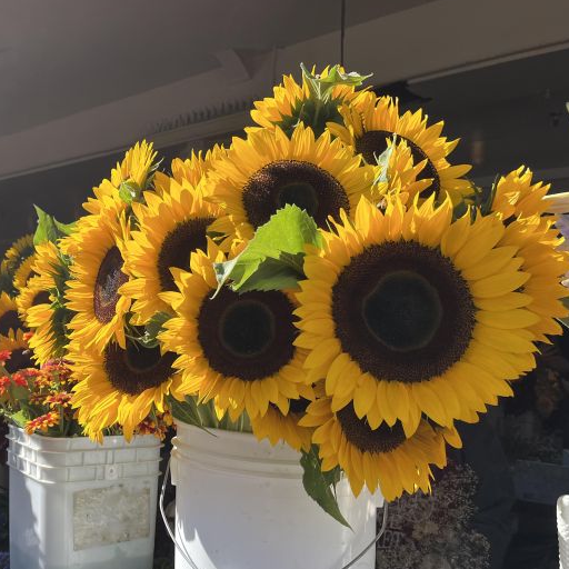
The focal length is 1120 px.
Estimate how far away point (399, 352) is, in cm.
141.5
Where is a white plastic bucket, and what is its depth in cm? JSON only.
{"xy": [78, 523], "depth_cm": 190.5}
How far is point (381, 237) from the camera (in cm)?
142.2
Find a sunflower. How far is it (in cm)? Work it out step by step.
Location: (413, 315)
Endpoints: (300, 292), (529, 337)
Size in pixels = sqrt((529 - 300)^2 + (337 - 292)^2) = 233 px
Actual size ≈ 29.3 cm
Distance from the camera = focal length * actual size / size in pixels = 1120 * 29.3 / 233 = 140.8 cm
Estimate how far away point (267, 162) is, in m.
1.548
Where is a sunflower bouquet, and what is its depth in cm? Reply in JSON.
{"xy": [303, 285], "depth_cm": 142.2}
